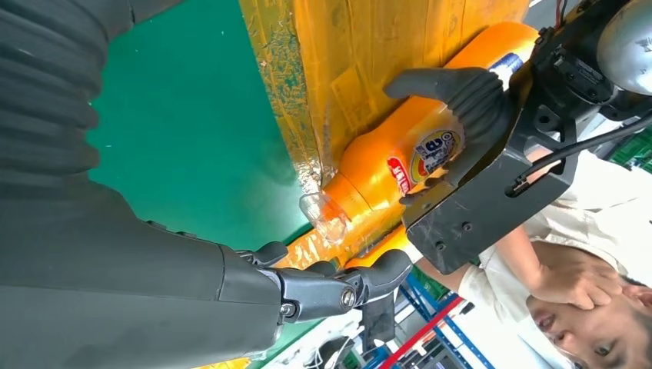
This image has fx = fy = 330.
Depth to pixel 473,34, please. Tell me briefly. Answer: Somewhere near 29.7 centimeters.
Say the depth of pixel 278,233. Tell me briefly. Answer: The depth is 37.4 centimeters.
Please tell me the depth of pixel 311,137 as seen from the camera. Tell me briefly. Answer: The depth is 27.6 centimeters.
Estimate the camera's range to pixel 380,92. Tell me briefly. Answer: It's 28.0 centimeters away.
